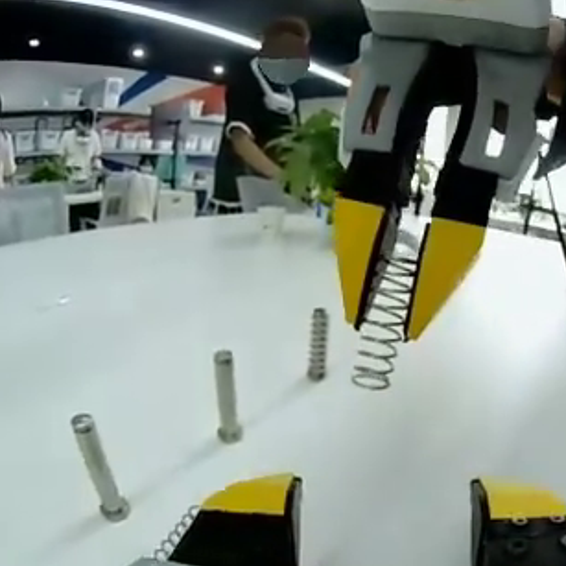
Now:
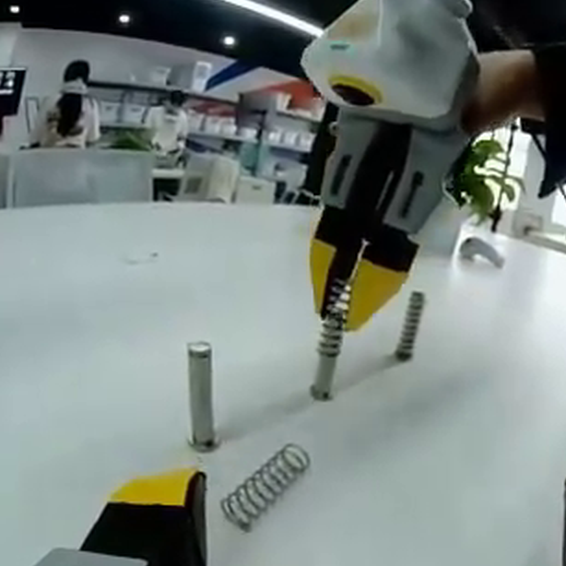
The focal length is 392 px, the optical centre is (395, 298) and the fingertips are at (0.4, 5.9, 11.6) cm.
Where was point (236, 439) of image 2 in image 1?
[149, 500]
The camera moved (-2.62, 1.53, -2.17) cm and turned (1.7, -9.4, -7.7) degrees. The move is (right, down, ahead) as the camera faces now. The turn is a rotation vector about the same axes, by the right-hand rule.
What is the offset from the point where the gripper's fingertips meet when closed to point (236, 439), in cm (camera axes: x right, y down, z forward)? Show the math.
Match in image 1: (149, 500)
Lens distortion: too large to triangulate
Depth ~ 18.9 cm
Right of the camera ~ -8.6 cm
Down from the camera ~ 7.6 cm
From the fingertips = (right, down, depth) - fingertips = (-8.6, 7.6, 18.9) - (0.4, 5.9, 11.6) = (-9.0, 1.7, 7.3) cm
Would the fingertips close on that exact spot? no
